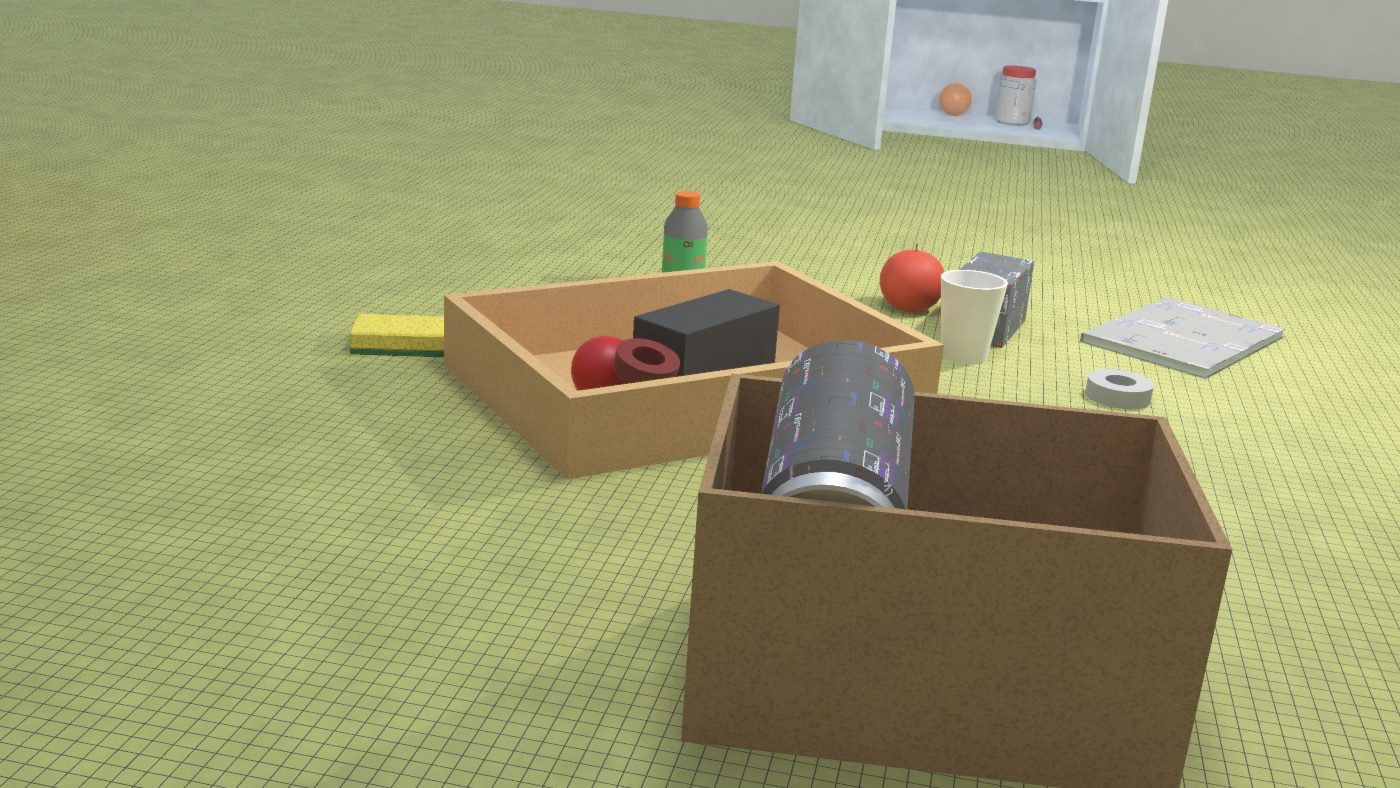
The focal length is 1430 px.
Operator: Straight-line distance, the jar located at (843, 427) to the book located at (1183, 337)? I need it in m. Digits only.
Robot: 0.95
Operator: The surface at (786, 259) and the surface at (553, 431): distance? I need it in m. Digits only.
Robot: 0.75
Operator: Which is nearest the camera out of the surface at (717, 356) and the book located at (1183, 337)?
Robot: surface at (717, 356)
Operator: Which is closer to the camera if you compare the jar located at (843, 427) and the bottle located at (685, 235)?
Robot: jar
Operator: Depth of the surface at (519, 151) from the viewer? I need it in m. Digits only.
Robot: 2.44
